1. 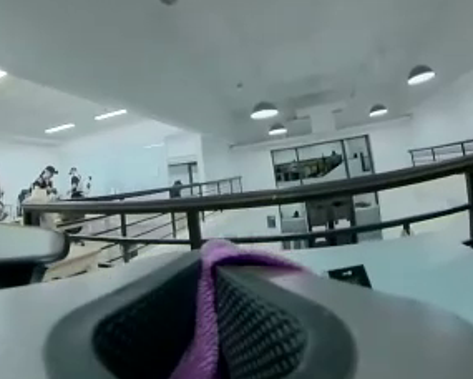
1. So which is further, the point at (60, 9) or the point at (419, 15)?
The point at (419, 15).
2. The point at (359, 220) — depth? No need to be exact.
7.5 meters.
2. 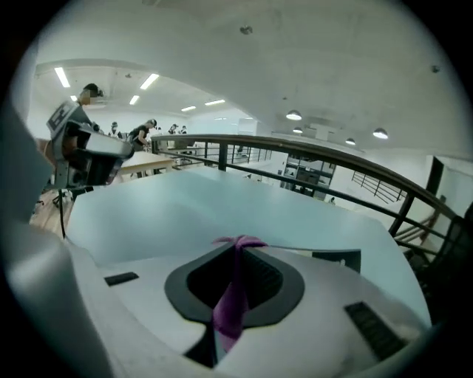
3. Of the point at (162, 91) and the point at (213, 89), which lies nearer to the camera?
The point at (213, 89).
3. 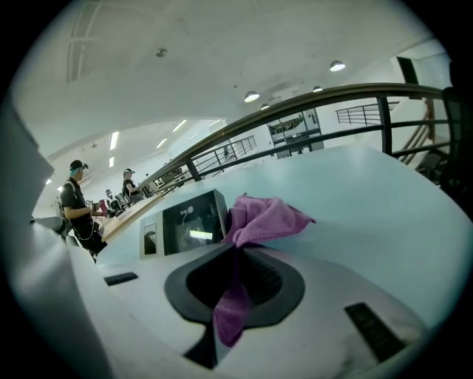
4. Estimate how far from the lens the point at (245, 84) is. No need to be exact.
3.3 meters.
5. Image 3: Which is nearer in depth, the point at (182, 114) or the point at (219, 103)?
The point at (182, 114).
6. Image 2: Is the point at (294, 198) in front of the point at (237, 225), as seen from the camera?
Nope.
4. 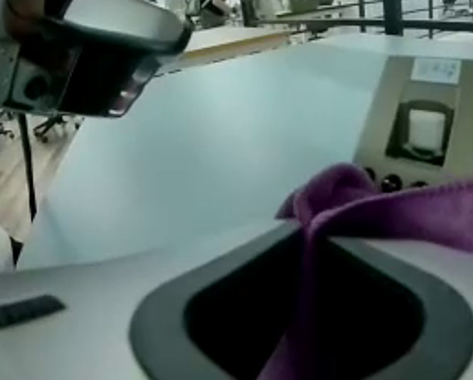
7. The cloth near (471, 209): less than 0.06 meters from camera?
Nope.
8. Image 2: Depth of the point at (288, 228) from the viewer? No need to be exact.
0.3 meters.
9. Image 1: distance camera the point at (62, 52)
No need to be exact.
1.9 meters.
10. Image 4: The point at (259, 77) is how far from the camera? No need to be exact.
0.5 meters.
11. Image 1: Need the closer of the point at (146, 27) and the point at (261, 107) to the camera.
The point at (146, 27).
